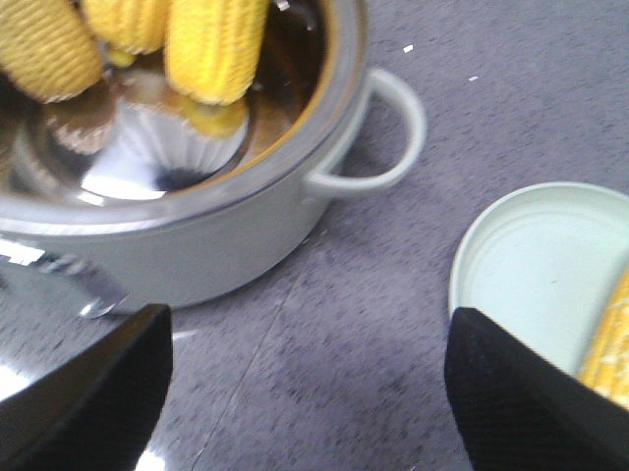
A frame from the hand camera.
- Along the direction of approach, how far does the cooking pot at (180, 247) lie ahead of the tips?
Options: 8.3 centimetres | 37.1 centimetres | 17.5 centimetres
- 8.3 centimetres
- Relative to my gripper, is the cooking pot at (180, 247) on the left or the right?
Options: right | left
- left
